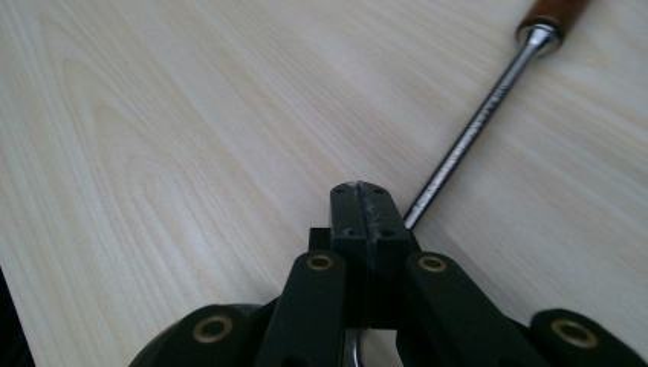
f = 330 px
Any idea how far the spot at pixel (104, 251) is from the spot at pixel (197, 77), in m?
Roughly 0.090m.
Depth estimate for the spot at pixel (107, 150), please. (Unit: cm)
Roughly 15.8cm.
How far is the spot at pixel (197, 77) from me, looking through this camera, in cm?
Roughly 16.2cm.
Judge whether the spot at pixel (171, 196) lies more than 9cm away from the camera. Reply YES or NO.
YES.
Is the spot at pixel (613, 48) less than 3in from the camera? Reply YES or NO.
NO.
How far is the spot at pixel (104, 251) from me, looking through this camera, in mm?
Roughly 142mm.
